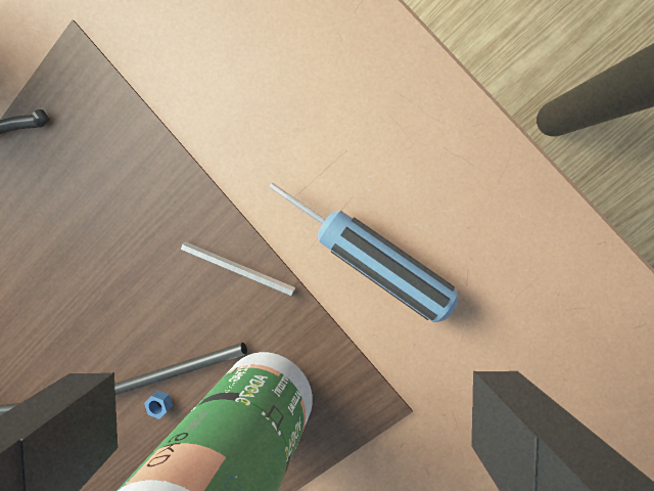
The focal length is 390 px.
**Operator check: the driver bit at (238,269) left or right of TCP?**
Left.

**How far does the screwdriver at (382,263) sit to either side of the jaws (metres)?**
Right by 0.035 metres.

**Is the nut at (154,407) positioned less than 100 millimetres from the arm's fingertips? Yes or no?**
No.

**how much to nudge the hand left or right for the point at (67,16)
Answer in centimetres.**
Left by 13.0 centimetres.

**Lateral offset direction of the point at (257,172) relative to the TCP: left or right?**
Left.

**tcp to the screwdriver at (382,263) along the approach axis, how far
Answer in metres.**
Approx. 0.066 metres.

